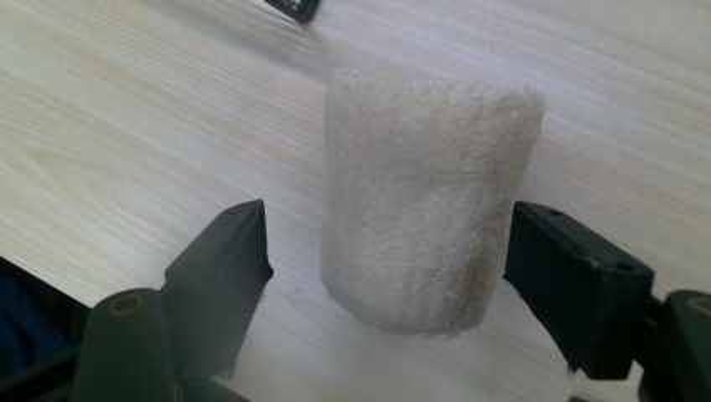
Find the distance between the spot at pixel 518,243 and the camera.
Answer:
9.4 centimeters
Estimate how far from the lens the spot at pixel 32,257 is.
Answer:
21.3 centimeters
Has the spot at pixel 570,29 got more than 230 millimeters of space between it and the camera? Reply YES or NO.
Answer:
NO
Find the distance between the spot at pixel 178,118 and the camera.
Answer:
17.6 centimeters
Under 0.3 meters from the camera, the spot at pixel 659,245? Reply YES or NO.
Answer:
YES
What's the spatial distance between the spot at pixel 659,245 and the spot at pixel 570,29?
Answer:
9.2 centimeters
